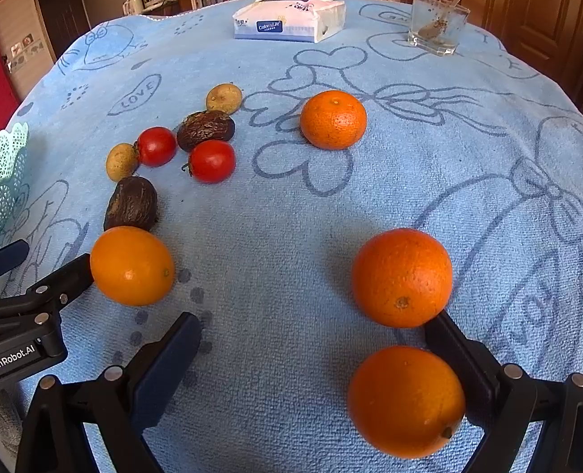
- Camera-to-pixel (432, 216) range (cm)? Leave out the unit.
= 13
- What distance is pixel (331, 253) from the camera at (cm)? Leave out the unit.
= 13
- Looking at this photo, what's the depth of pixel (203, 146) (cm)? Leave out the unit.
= 15
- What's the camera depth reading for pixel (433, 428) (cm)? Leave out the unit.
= 6
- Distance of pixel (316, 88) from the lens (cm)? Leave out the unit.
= 20
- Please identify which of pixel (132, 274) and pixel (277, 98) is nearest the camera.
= pixel (132, 274)
